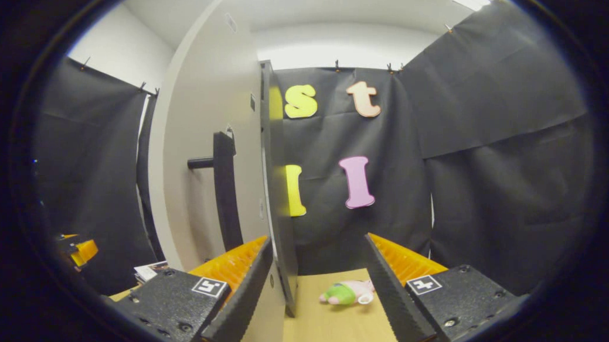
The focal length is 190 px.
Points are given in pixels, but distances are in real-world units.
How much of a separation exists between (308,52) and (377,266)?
4.613 feet

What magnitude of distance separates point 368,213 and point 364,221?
54 mm

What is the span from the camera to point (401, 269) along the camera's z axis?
8.4 cm

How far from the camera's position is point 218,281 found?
71mm

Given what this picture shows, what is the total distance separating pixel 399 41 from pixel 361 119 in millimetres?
962

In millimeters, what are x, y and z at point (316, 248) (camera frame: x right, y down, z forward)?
(62, 470, 924)

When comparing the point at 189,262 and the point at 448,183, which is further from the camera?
the point at 448,183

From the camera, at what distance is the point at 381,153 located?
0.93 m

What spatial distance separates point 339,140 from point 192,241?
3.017 ft

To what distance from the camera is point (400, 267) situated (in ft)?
0.28

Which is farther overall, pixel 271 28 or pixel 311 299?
pixel 271 28

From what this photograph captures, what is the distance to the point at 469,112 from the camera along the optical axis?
54.2cm

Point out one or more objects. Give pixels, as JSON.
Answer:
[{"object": "long dark bar handle", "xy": [226, 190]}]

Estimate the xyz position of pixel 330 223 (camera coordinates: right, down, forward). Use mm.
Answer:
(131, 309, 933)

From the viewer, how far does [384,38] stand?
1041 mm

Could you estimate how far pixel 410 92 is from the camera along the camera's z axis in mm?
896

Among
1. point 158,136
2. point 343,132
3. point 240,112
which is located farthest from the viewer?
point 343,132

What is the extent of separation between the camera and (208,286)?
0.213 ft
